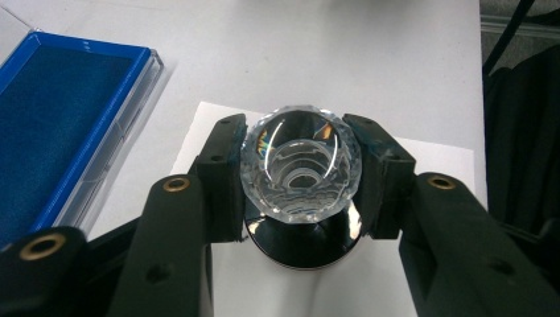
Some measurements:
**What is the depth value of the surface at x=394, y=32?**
~180 millimetres

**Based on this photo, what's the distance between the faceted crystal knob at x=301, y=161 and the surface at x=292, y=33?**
~128 millimetres

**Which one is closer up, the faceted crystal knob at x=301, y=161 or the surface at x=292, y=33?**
the faceted crystal knob at x=301, y=161

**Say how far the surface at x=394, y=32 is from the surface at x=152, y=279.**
~190 millimetres

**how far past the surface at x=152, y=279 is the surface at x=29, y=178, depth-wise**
~86 millimetres

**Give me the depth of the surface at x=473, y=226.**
~62 millimetres

